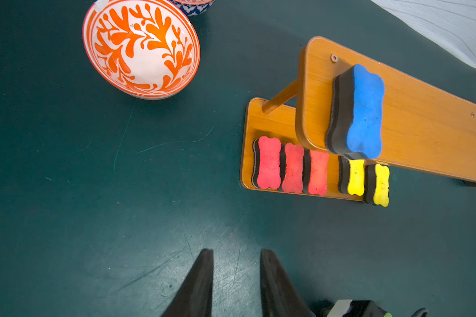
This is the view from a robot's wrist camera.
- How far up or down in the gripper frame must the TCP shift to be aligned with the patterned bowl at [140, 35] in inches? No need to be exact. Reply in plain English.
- Estimate: 4 in up.
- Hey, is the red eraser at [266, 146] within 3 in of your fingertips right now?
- No
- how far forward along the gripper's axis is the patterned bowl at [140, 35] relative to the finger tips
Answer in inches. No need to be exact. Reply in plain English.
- 8 in along the approach axis.
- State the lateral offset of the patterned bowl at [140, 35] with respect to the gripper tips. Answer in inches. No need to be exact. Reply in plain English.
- It comes to 5 in left.
